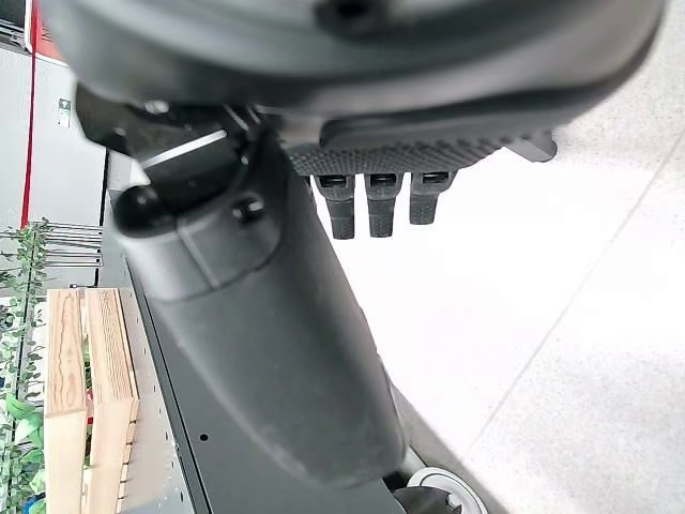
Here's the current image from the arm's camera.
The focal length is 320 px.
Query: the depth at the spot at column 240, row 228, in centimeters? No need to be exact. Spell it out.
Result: Five centimetres
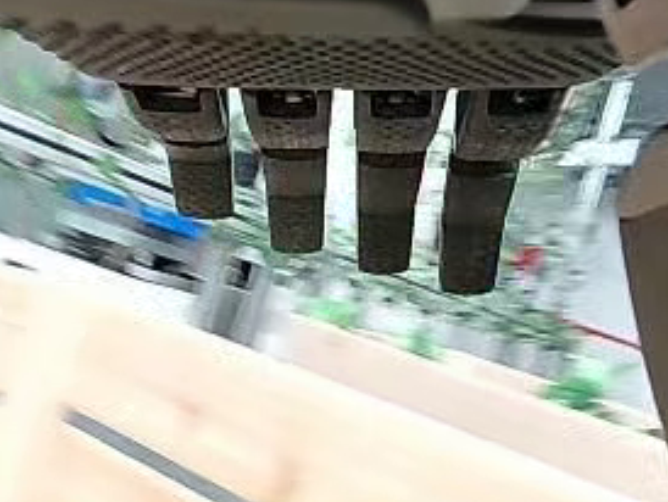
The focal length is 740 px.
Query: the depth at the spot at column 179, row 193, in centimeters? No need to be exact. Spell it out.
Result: Seventeen centimetres
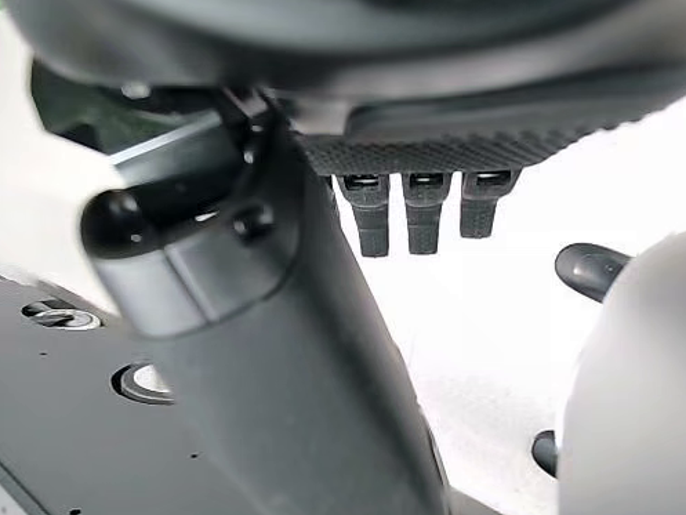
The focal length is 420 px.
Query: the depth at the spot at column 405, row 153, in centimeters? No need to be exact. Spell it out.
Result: Eight centimetres
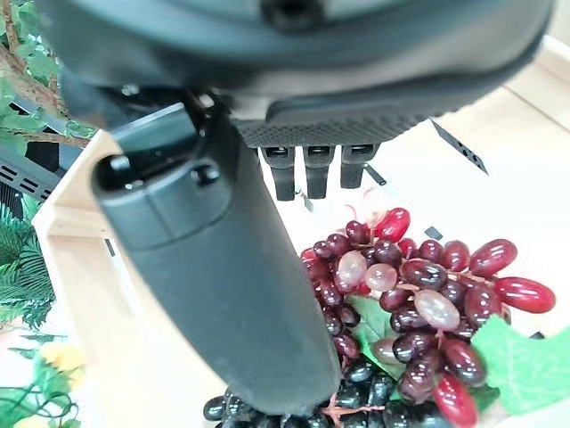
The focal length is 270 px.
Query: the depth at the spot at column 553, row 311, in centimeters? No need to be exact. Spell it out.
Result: Sixteen centimetres
